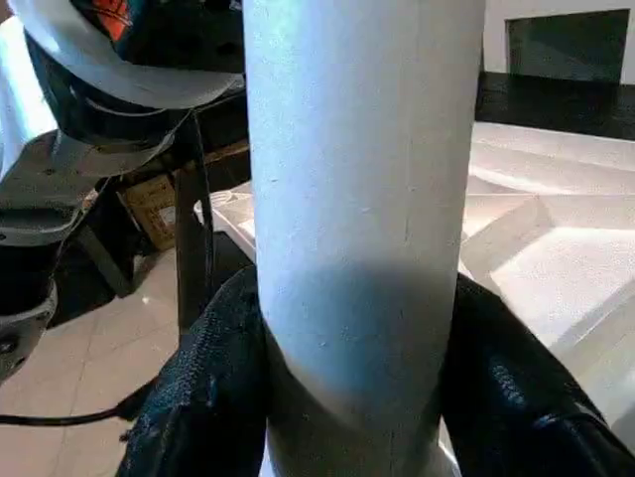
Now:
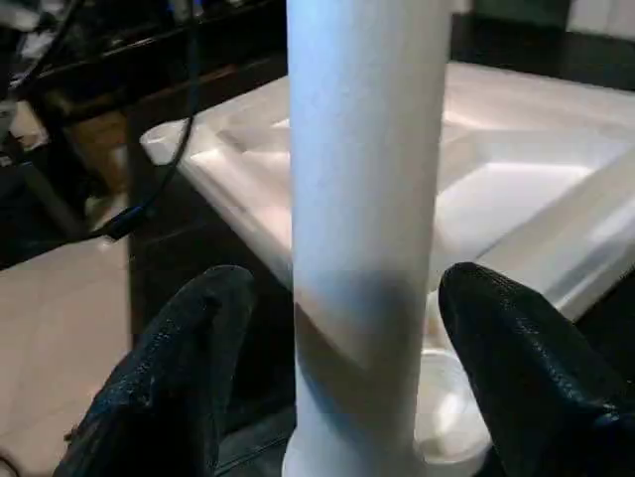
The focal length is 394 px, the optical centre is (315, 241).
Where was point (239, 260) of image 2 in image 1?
hidden
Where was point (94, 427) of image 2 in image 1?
on the gripper
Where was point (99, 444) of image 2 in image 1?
on the gripper
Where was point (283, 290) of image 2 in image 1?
hidden
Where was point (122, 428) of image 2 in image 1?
on the gripper
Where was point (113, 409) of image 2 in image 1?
on the gripper
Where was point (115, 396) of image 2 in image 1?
on the gripper
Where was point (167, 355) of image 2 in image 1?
on the gripper
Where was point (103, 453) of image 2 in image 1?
on the gripper
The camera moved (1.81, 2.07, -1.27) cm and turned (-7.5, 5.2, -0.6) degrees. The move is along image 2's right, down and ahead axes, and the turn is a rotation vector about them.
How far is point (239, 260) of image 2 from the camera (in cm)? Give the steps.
Same point in image 1: hidden, so can't triangulate
Depth by eye ~ 34.2 cm
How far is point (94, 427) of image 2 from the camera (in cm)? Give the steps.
Same point in image 1: it moves with the camera, so can't triangulate
Depth by eye ~ 5.3 cm
